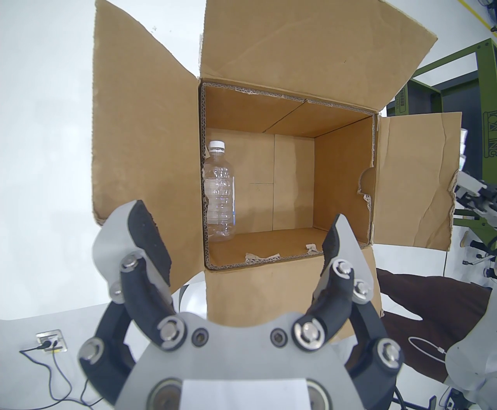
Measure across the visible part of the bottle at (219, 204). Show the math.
Physical size: about 18.4 cm
Opposite edges: (218, 140), (220, 240)
Apparent size = sqrt((220 - 218)^2 + (240 - 140)^2) = 100 px
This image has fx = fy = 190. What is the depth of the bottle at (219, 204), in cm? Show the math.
Distance from the camera = focal length * physical size / apparent size = 190 * 18.4 / 100 = 35.0 cm
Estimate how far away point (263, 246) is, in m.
0.32
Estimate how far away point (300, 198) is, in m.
0.46
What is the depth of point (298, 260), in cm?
27.4
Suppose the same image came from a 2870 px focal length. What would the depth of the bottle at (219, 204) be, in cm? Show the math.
Distance from the camera = focal length * physical size / apparent size = 2870 * 18.4 / 100 = 528.1 cm
